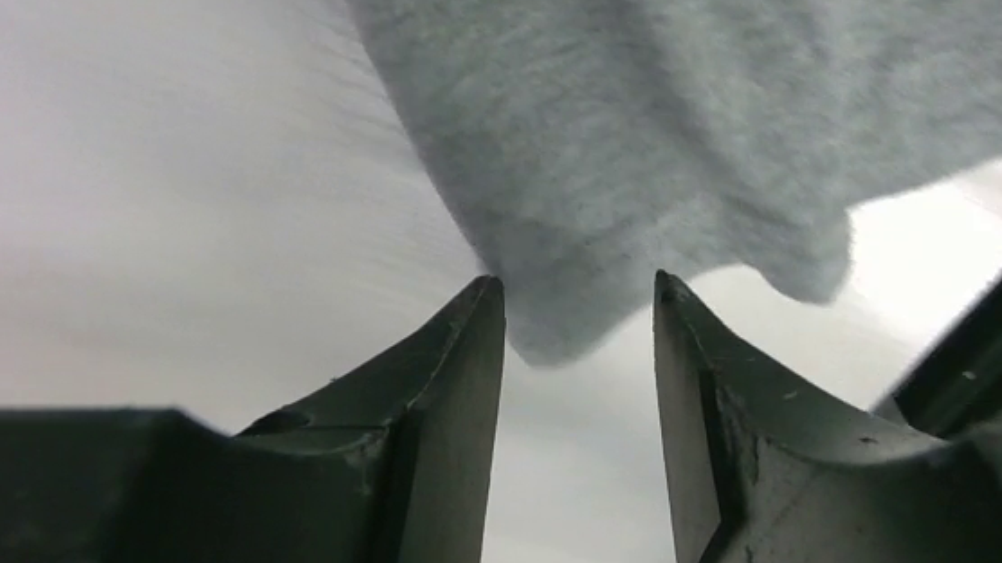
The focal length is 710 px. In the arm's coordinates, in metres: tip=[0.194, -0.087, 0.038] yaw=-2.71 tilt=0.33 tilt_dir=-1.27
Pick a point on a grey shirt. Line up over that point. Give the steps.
Grey shirt: pixel (709, 42)
Going straight down, the gripper lands at: (570, 222)
Gap right in the image ≈ 0.030 m
Gap up in the image ≈ 0.043 m
Image right, in the arm's axes = (cos(yaw), sin(yaw)) = (cos(-2.71), sin(-2.71)) = (-0.908, -0.418)
Image up, in the arm's axes = (-sin(yaw), cos(yaw)) = (0.418, -0.908)
Move = gap right × image right + gap up × image up = 0.030 × (-0.908, -0.418) + 0.043 × (0.418, -0.908) = (-0.009, -0.052) m
Target = tip + move = (0.194, -0.087) + (-0.009, -0.052) = (0.185, -0.139) m
Distance to move = √((-0.009)² + (-0.052)²) = 0.053 m
Lined up before moving (within 0.02 m)? 0.053 ≥ 0.02, so no
